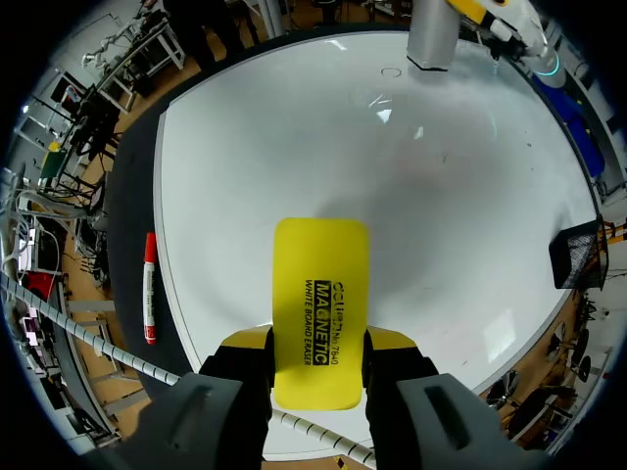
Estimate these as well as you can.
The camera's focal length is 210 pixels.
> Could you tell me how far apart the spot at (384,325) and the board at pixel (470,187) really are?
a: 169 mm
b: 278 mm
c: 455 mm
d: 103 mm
a
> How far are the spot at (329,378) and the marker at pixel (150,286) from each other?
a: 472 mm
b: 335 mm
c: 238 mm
c
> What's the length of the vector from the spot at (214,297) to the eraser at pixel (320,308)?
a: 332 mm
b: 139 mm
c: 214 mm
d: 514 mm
b
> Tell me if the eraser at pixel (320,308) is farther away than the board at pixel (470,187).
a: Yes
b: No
b
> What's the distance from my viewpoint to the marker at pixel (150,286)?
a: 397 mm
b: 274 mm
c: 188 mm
c
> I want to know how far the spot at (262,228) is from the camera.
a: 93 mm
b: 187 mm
b
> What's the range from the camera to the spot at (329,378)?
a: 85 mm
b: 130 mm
a
